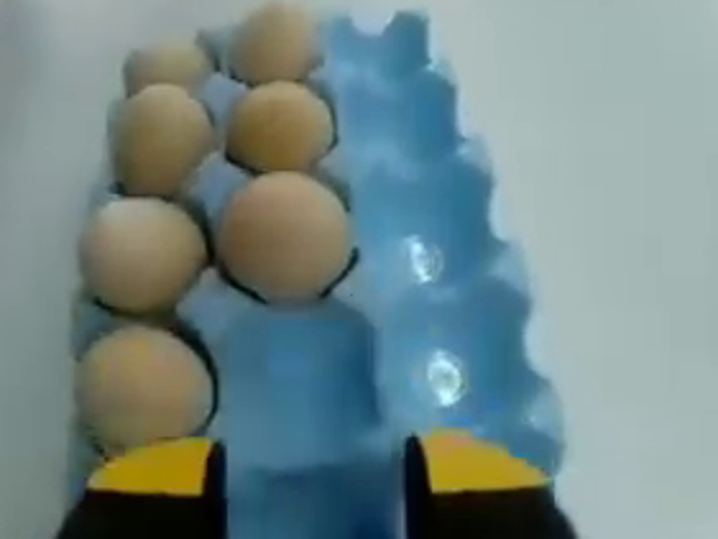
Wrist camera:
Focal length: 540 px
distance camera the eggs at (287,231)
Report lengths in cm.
14.8 cm
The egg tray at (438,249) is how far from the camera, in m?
0.181 m
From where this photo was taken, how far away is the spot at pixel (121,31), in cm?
27.8 cm
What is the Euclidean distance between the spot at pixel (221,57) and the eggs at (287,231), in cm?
11.5 cm
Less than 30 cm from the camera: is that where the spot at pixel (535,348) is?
yes
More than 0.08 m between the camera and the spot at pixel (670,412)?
yes
